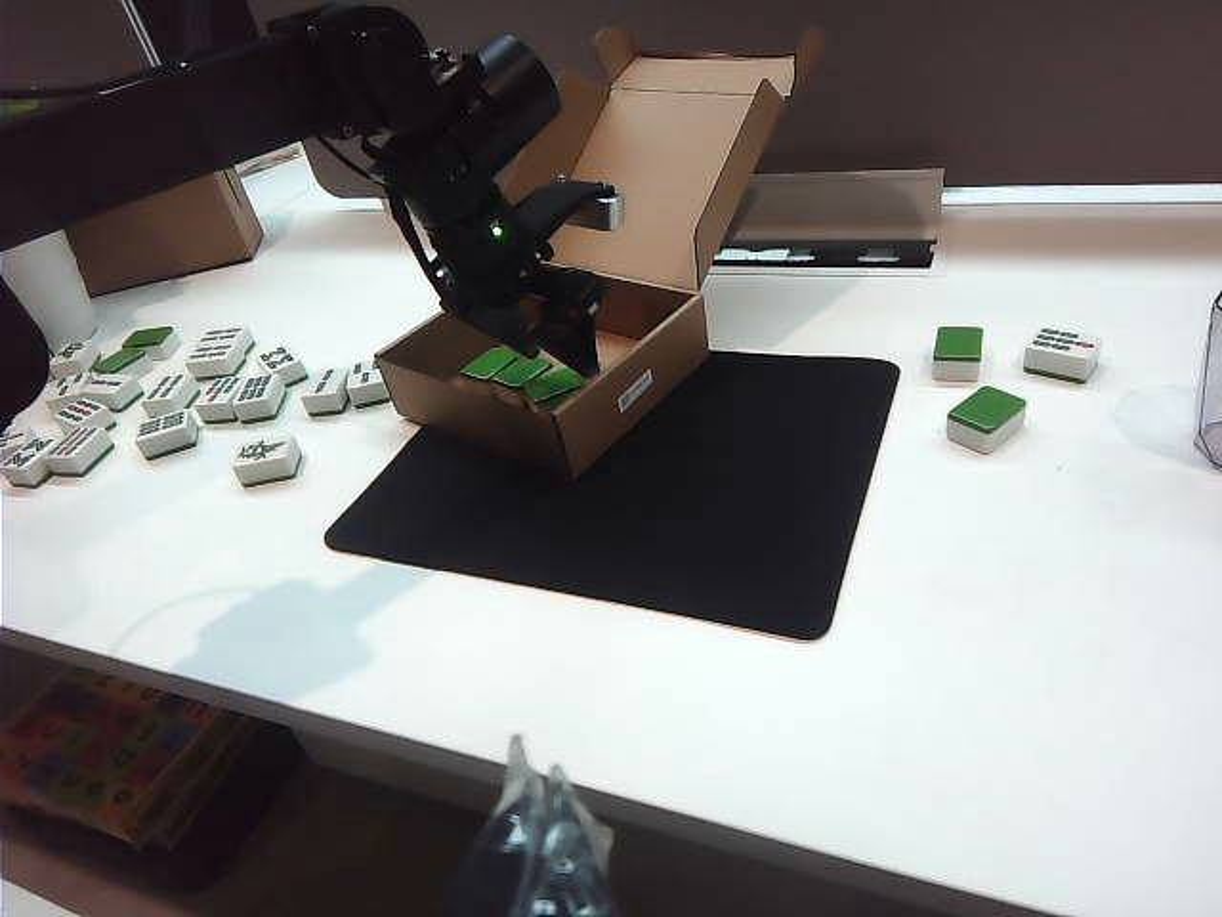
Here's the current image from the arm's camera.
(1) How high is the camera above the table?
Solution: 15.5 inches.
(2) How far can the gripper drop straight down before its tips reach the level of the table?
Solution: 12.1 inches.
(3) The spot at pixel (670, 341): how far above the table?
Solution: 1.8 inches.
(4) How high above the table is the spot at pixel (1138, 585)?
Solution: 0.0 inches.
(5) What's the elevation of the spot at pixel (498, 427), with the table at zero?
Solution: 1.3 inches.
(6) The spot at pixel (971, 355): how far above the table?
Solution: 0.8 inches.
